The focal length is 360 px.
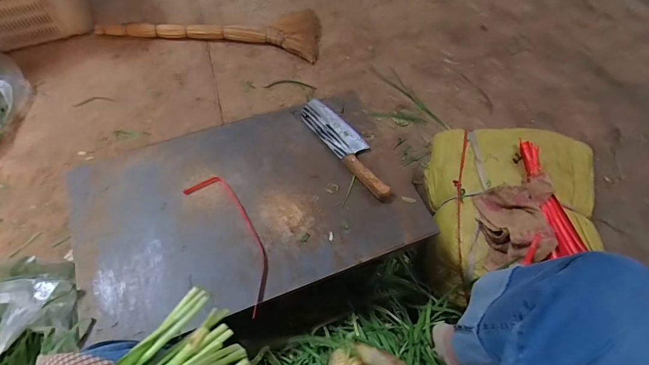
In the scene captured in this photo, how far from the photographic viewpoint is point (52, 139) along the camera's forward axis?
39.68 inches

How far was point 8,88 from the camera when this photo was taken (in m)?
1.004

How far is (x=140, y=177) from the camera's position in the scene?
0.650m

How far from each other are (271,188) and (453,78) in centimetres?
83.2

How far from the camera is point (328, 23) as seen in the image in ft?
4.155

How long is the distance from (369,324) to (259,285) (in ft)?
0.872

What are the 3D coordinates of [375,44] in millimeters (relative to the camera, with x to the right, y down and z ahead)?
(173, -468, 1228)

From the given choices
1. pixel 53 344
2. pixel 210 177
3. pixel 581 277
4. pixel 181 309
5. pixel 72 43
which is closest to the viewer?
pixel 181 309

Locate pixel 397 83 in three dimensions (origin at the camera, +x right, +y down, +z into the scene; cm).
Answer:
(24.6, -33.4, 121.6)

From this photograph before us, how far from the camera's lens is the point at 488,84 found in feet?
4.072

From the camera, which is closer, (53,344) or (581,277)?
(581,277)

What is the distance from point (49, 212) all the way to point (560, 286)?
3.605 feet

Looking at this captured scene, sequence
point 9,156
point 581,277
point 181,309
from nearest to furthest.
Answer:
point 181,309
point 581,277
point 9,156

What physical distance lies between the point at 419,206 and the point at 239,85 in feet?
2.397

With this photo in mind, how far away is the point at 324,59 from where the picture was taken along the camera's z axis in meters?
1.188

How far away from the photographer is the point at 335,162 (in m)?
0.687

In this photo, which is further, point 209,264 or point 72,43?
point 72,43

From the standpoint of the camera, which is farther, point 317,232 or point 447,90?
point 447,90

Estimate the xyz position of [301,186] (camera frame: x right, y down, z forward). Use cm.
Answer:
(-4.4, 0.7, 68.4)

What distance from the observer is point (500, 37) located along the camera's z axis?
1201mm

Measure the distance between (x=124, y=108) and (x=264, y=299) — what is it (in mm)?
809

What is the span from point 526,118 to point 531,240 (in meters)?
0.609

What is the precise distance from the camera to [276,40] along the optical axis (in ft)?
3.887
